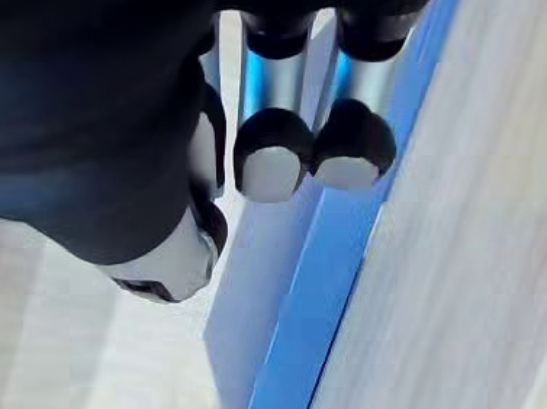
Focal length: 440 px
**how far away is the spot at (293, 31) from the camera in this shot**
0.114 m

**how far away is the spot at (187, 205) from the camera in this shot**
0.088 m

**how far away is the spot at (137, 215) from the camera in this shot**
0.071 m

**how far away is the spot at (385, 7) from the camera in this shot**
0.090 m

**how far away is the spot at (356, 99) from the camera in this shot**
0.137 m

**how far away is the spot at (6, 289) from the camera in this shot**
0.384 m

